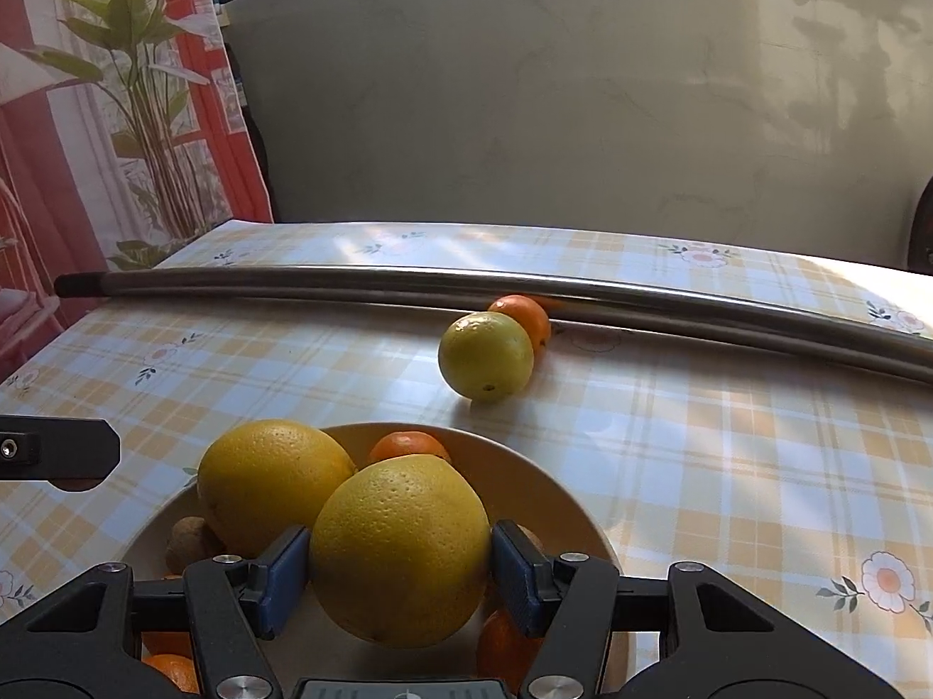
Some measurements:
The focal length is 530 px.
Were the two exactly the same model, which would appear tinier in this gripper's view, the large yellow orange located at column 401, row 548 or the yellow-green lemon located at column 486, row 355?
the yellow-green lemon
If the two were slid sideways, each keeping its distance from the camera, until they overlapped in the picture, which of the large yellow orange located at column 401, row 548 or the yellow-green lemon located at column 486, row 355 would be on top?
the large yellow orange
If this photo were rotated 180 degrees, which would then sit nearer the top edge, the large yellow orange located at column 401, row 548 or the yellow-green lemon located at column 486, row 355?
the large yellow orange
